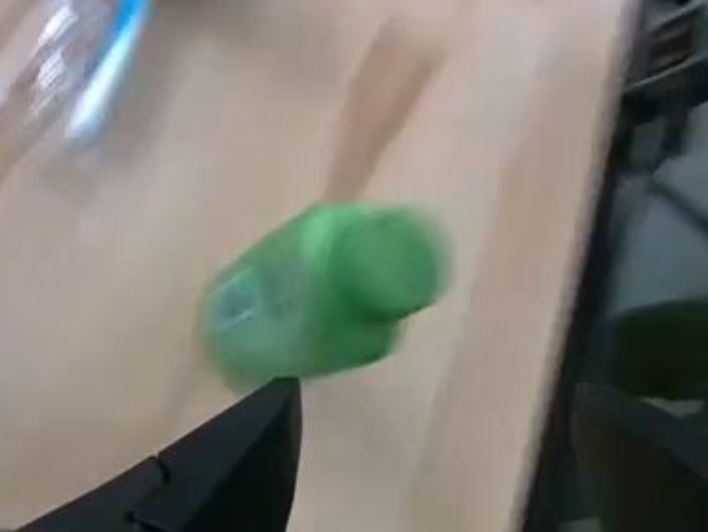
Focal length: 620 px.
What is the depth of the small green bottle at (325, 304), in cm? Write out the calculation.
Actual span ≈ 3.7 cm
Edges: (303, 213), (342, 370)
Span in the image = √((342 - 303)² + (370 - 213)²) = 162 px
Distance from the camera = focal length × actual span / span in the image = 620 × 3.7 / 162 = 14.2 cm
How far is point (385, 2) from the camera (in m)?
0.257
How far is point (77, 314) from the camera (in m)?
0.180
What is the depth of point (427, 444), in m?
0.232
